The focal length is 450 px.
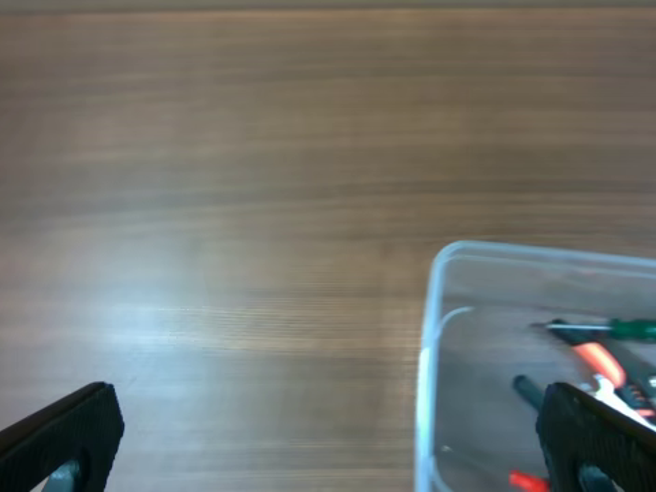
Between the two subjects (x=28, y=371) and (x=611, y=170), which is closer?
(x=28, y=371)

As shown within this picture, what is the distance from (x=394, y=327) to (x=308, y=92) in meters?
0.255

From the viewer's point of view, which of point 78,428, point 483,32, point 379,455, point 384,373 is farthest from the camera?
point 483,32

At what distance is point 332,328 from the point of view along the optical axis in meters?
0.367

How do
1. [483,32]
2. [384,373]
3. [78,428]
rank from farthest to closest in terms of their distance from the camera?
[483,32] > [384,373] > [78,428]

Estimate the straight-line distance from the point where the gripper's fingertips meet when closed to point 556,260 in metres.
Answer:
0.241

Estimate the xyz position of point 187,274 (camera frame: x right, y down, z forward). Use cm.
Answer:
(-12.3, 2.5, 39.2)

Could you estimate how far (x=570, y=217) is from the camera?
392mm

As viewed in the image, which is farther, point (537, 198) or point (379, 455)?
point (537, 198)

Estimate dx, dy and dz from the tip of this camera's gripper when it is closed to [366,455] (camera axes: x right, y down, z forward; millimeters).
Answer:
(29, 124, 236)

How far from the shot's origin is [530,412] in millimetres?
336

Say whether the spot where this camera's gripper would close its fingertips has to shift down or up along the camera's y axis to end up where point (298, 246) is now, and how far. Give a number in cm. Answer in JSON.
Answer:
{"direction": "up", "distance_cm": 3.3}

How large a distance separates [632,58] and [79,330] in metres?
0.597

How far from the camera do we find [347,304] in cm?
37.5

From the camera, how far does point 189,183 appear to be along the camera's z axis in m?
0.426

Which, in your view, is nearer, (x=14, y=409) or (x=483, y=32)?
(x=14, y=409)

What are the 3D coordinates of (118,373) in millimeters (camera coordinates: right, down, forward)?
(-171, 104, 363)

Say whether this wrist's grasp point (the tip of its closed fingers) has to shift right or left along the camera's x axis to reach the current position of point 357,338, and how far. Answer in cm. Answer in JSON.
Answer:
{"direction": "right", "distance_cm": 2.3}

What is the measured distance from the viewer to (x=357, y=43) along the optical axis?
1.568 feet

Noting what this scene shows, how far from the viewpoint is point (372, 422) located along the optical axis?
1.114ft

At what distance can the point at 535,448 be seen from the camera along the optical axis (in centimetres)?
32.6

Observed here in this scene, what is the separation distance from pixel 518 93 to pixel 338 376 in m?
0.330

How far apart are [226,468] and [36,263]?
25.2cm

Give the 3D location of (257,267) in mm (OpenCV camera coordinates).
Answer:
(-62, 19, 391)

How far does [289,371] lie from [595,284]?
243 millimetres

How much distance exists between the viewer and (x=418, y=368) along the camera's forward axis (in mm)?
352

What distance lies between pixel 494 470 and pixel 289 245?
0.790 feet
